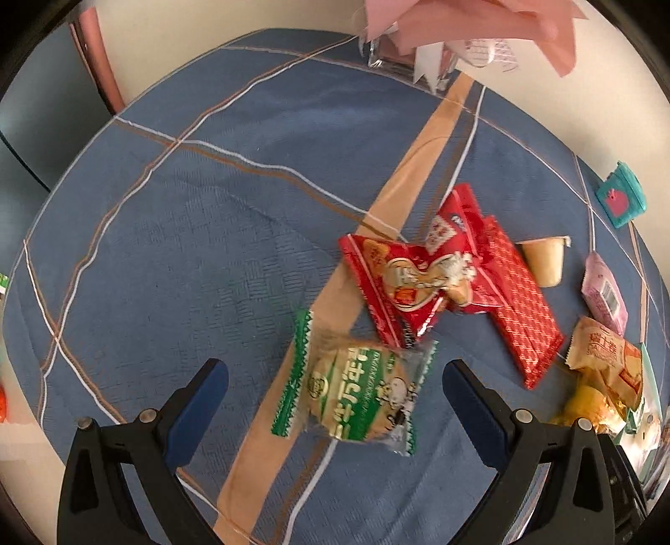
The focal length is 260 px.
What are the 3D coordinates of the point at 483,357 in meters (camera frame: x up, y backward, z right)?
(-0.044, -0.140, 0.096)

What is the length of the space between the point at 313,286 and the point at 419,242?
7.5cm

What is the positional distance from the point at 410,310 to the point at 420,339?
0.018 meters

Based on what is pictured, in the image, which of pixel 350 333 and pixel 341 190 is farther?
pixel 341 190

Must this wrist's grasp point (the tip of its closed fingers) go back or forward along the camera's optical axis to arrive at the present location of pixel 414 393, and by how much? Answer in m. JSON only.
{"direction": "back", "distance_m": 0.018}

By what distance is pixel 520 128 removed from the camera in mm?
232

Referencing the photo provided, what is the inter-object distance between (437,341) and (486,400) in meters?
0.071

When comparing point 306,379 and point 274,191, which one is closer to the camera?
point 306,379

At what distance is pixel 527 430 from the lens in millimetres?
54

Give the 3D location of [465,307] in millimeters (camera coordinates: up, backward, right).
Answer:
(-10, -113, 64)

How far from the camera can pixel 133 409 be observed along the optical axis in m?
0.113

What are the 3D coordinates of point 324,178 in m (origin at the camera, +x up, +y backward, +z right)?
(0.077, -0.170, -0.007)

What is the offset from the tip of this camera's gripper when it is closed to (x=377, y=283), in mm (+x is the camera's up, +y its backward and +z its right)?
(37, -4, 23)

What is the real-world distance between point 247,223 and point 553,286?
24.6 centimetres

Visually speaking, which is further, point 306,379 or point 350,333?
point 350,333

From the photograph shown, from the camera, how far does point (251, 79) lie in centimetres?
21.8

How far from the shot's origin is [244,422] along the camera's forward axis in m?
0.120

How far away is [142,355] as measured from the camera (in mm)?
124

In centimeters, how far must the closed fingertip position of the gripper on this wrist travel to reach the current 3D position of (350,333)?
1.6

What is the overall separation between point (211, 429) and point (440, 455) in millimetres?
134

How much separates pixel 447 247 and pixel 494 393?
0.068 metres

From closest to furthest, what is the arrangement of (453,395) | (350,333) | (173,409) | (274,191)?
(173,409), (453,395), (350,333), (274,191)

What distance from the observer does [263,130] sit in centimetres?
18.4

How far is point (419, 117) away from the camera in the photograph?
0.205m

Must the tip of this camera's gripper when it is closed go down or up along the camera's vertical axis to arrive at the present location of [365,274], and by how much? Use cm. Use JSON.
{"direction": "up", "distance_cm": 4.2}

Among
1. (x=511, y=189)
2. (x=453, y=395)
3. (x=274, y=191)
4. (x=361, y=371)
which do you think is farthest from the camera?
(x=511, y=189)

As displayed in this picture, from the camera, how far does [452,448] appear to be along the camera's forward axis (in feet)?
0.400
